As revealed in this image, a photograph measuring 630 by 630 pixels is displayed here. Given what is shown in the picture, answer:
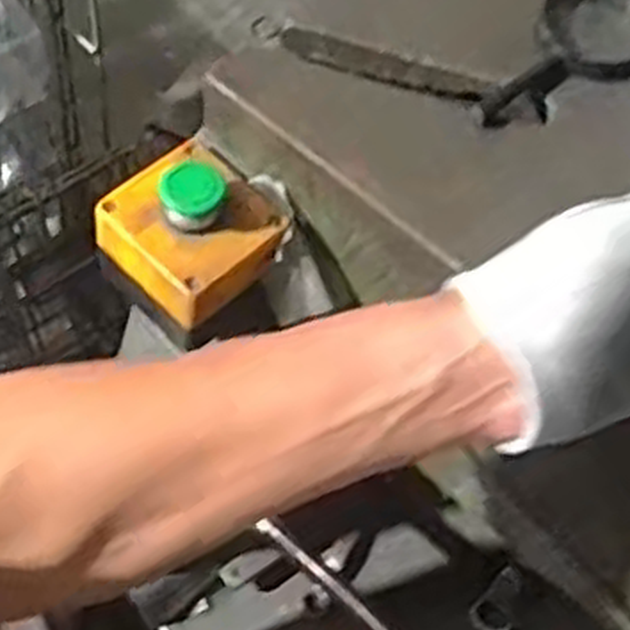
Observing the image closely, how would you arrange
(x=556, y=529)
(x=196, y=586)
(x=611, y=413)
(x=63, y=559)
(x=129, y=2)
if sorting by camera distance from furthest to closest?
(x=129, y=2), (x=196, y=586), (x=556, y=529), (x=611, y=413), (x=63, y=559)

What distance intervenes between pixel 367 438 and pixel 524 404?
57 mm

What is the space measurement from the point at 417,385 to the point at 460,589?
0.858m

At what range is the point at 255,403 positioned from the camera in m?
0.348

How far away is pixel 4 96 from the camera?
81.8 centimetres

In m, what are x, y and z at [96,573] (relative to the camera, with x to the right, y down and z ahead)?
(-0.077, 0.091, 0.342)

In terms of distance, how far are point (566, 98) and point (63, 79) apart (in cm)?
47.4

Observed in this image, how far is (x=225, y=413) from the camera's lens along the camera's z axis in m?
0.346

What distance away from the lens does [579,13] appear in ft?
1.824

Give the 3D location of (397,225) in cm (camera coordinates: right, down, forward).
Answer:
(4.1, -4.5, 50.1)

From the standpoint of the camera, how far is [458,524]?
116.4 centimetres

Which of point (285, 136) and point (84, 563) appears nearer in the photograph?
point (84, 563)

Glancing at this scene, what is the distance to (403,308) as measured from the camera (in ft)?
1.177

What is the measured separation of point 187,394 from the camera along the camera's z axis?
349 mm

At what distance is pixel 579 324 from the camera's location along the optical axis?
34.6 cm

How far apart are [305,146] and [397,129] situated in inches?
1.97

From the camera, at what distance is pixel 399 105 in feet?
1.733

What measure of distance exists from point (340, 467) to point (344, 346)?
0.044m

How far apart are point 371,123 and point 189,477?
249 millimetres

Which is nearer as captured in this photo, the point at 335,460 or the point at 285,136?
the point at 335,460

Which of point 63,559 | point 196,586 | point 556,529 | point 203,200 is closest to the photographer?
point 63,559

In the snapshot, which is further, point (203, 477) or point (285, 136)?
point (285, 136)

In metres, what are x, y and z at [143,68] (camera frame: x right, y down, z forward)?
(-0.294, -0.421, 1.675)
